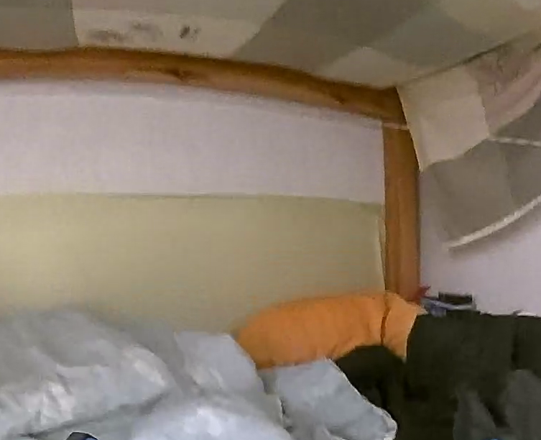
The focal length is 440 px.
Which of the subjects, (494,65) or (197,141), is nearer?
(494,65)

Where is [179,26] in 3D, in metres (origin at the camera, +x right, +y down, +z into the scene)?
(-0.180, -0.395, 0.816)

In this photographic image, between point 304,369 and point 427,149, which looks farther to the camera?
point 427,149

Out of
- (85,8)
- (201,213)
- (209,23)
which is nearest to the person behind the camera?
(85,8)

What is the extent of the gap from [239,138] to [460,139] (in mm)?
569

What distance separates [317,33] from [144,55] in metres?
0.433

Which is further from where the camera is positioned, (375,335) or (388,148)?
(388,148)

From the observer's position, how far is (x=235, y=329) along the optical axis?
3.572ft

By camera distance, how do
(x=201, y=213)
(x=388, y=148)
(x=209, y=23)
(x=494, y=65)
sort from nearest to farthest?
(x=209, y=23), (x=494, y=65), (x=201, y=213), (x=388, y=148)

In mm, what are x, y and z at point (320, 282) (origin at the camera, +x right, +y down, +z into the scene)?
(140, 174, 1217)

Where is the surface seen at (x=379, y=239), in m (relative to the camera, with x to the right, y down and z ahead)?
(0.330, 0.053, 1.317)

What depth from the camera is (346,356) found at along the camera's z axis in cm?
91.1

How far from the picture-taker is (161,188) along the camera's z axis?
1071 millimetres

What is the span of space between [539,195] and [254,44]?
2.262 ft

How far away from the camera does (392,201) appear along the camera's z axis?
1317 mm

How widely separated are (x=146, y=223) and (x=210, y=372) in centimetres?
43.9

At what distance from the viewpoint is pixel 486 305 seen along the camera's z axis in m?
1.046

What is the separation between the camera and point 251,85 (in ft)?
3.743

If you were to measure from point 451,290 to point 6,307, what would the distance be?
1.166m

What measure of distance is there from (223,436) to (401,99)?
105.2 cm

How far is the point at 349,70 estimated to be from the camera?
109.8 centimetres

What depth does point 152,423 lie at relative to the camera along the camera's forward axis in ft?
1.963

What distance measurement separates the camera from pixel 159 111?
3.565ft
